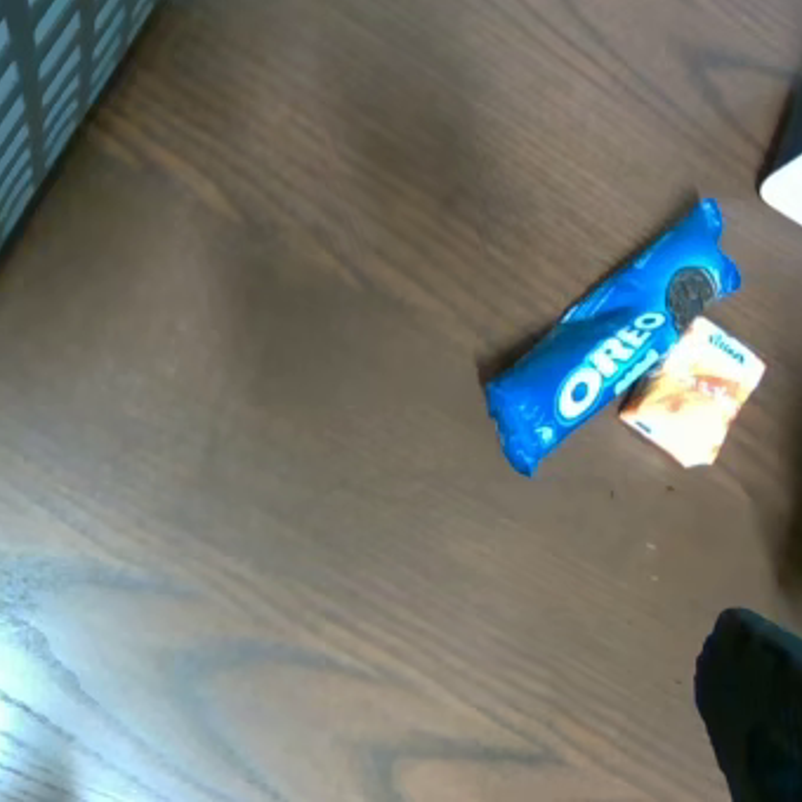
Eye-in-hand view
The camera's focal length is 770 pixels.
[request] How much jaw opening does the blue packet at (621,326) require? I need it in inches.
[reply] ~2.1 in
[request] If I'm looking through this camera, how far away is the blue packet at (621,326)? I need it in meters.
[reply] ~0.414 m
